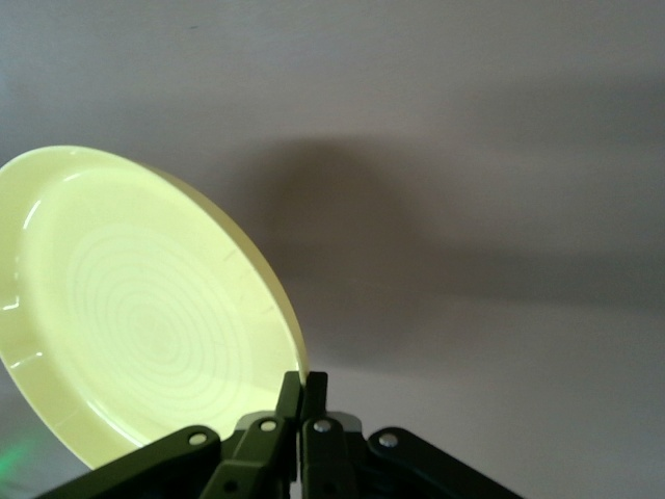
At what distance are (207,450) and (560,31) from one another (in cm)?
23.8

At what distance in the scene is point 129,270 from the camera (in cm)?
19.1

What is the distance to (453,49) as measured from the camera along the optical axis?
0.723 ft

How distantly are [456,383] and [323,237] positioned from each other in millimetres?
158

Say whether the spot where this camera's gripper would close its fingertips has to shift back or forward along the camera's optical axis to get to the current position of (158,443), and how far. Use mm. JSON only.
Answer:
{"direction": "back", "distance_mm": 56}

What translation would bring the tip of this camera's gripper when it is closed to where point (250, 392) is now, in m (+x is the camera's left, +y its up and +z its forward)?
(0.029, -0.007, 0.027)

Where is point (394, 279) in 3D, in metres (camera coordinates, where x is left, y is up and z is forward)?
(-0.043, -0.021, 0.296)

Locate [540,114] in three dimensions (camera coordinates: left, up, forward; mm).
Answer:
(-114, 76, 221)

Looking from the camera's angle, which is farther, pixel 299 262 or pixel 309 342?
pixel 309 342

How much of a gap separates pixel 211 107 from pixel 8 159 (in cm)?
21.9

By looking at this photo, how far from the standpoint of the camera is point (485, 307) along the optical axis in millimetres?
284

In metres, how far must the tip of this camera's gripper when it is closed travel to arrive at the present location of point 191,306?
0.07

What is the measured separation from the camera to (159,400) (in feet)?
0.72

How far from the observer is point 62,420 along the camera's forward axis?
22.1 cm

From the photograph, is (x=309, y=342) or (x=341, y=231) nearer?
(x=341, y=231)

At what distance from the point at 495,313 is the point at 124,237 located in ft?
0.78

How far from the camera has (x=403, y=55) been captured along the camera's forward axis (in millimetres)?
229

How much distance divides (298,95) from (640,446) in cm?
35.3

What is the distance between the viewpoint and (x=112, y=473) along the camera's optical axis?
97mm

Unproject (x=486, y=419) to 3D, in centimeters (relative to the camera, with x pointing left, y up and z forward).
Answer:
(-12.5, -13.8, 32.8)

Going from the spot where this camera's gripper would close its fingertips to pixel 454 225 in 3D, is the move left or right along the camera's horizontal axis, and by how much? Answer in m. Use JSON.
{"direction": "right", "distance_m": 0.089}

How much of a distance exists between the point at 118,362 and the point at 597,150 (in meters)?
0.29

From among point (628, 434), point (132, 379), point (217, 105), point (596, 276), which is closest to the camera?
point (132, 379)

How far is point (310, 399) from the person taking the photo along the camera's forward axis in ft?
0.44

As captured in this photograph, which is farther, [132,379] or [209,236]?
[132,379]

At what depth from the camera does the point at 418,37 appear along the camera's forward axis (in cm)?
22.3

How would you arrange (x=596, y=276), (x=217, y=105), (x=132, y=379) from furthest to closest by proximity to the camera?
(x=217, y=105)
(x=596, y=276)
(x=132, y=379)
